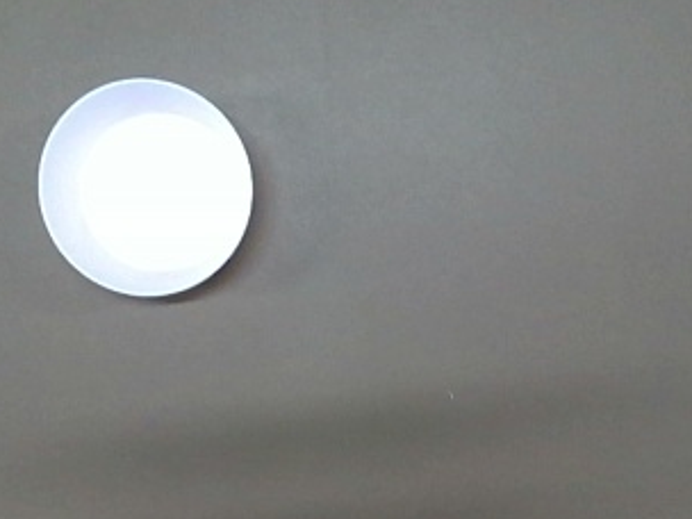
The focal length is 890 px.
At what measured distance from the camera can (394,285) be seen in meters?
0.548

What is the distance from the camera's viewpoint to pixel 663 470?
1.823 ft

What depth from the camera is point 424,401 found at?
55.1 centimetres

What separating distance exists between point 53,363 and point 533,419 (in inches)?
11.99

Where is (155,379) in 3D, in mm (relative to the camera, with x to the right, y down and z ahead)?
(-119, 75, 547)

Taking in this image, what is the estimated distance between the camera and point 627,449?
55.5 centimetres

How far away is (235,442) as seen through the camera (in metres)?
0.549

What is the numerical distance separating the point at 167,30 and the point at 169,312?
6.60 inches

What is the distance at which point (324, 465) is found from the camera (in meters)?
0.551

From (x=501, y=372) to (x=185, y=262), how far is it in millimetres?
208

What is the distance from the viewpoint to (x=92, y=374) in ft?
1.791

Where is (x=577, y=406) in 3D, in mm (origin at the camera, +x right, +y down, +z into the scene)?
(145, 93, 553)

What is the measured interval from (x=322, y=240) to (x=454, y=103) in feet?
0.370

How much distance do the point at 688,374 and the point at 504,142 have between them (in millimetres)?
186

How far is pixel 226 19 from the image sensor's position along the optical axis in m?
0.541

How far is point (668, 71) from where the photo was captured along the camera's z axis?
21.47 inches

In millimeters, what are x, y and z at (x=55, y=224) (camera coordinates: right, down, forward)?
(-173, -20, 527)

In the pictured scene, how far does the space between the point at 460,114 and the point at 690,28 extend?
14.3 cm
